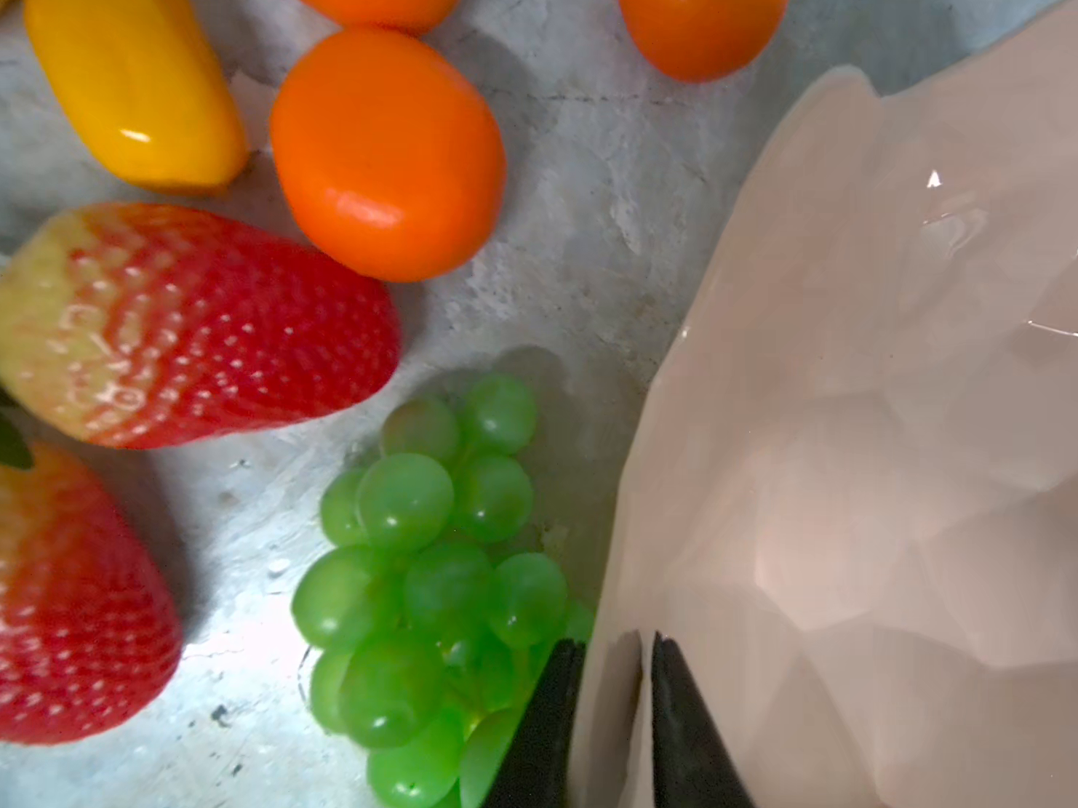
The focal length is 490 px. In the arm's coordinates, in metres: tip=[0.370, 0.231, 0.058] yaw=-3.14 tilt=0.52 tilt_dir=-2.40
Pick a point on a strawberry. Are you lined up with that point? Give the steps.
Strawberry: at (164, 325)
Spot straight below the gripper: (608, 668)
Gap right in the picture ≈ -0.070 m
Gap up in the picture ≈ 0.062 m
Picture right, in the arm's axes = (cos(yaw), sin(yaw)) = (cos(-3.14), sin(-3.14)) = (-1.000, -0.002)
Picture up, in the arm's axes = (-sin(yaw), cos(yaw)) = (0.002, -1.000)
Move = gap right × picture right + gap up × picture up = -0.070 × (-1.000, -0.002) + 0.062 × (0.002, -1.000) = (0.070, -0.062) m
New position = tip + move = (0.370, 0.231) + (0.070, -0.062) = (0.440, 0.169) m
Length of the move = √(0.070² + (-0.062)²) = 0.094 m
Lined up (within 0.02 m)? 0.094 ≥ 0.02, so no
